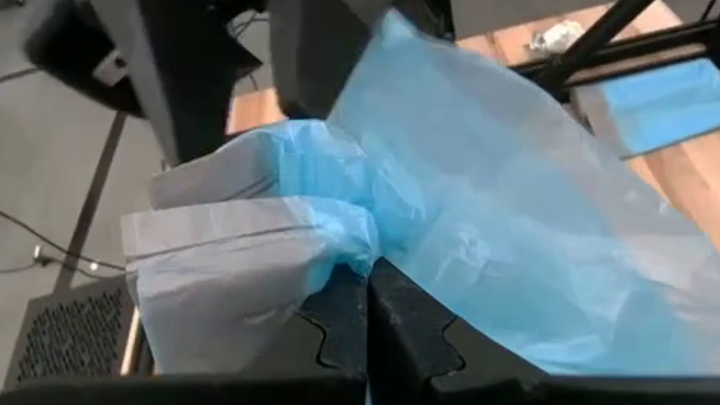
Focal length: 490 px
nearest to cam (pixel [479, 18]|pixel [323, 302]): pixel [323, 302]
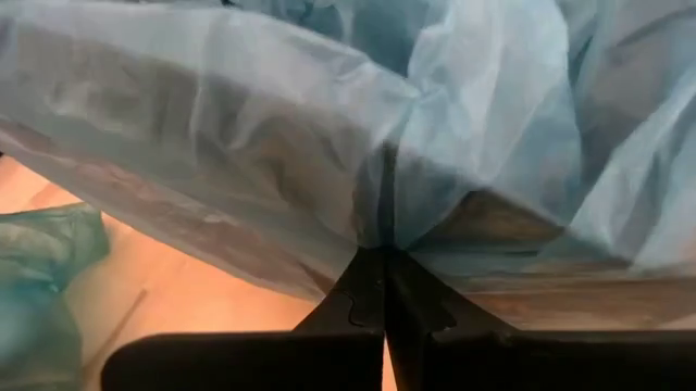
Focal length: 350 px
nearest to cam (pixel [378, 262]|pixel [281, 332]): pixel [281, 332]
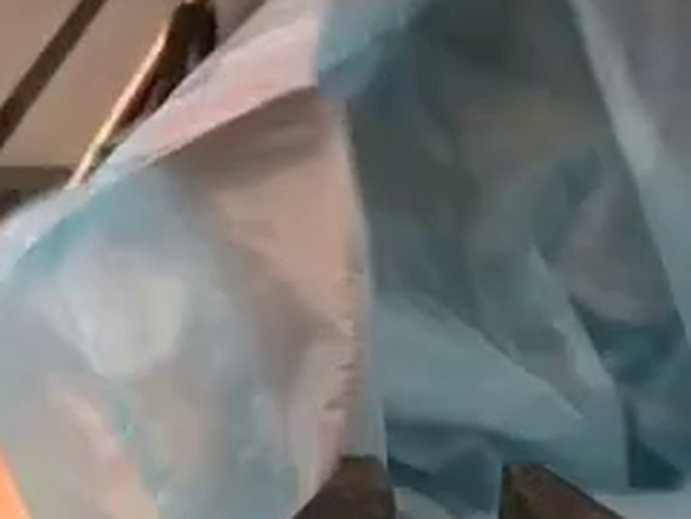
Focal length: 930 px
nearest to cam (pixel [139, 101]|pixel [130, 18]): pixel [139, 101]
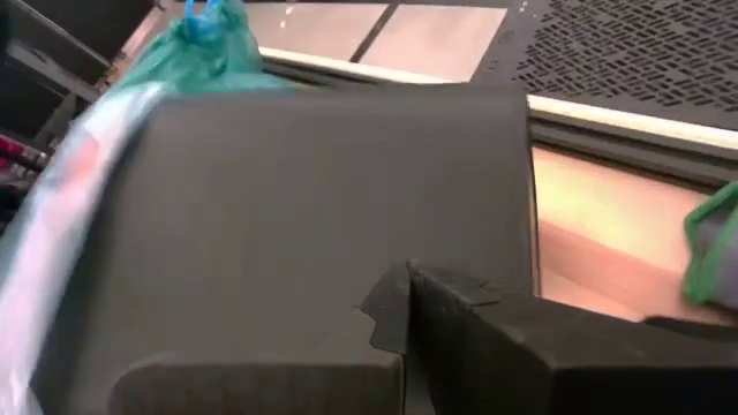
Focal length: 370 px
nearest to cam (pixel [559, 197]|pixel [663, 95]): pixel [559, 197]
